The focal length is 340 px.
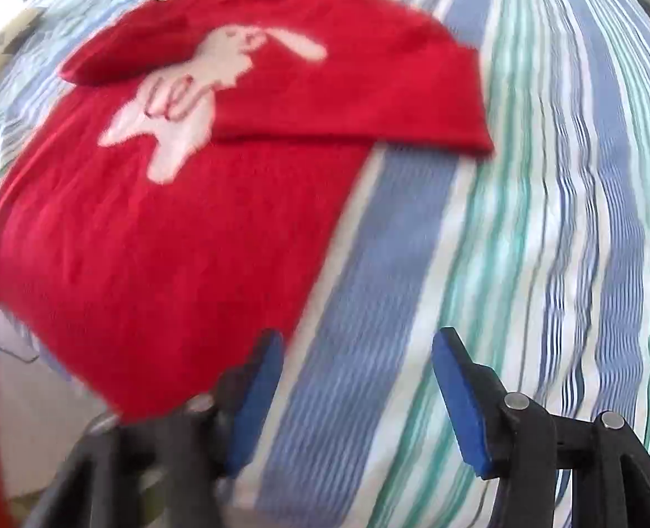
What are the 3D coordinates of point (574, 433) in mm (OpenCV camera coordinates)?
(61, 44, 61)

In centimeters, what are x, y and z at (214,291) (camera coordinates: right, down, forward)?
(-6.3, 1.6, 18.9)

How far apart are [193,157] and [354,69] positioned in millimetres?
146

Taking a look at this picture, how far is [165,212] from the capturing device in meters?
0.209

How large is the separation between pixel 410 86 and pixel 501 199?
11.3cm

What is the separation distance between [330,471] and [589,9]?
0.728 m

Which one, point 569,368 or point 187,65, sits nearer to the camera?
point 569,368

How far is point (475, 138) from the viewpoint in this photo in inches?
8.54

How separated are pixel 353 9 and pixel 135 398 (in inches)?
15.50

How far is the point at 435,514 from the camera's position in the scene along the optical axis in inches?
5.74

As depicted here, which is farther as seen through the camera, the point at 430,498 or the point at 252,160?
the point at 252,160

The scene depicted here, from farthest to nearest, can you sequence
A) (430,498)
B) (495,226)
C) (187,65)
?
(187,65), (495,226), (430,498)

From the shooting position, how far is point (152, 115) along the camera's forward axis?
24.7 centimetres

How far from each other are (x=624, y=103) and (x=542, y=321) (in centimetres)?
31.4

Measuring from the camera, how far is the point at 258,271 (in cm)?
19.3

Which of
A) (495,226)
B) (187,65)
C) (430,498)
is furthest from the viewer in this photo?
(187,65)

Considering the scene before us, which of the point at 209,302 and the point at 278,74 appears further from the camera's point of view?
the point at 278,74

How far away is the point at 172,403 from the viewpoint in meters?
0.172

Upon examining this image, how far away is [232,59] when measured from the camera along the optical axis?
0.266 metres

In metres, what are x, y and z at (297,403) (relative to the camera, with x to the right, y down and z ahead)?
(-0.015, 0.074, 0.172)

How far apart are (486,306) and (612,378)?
11.3 cm

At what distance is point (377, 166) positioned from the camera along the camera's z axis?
0.220 m

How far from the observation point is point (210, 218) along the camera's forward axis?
206mm
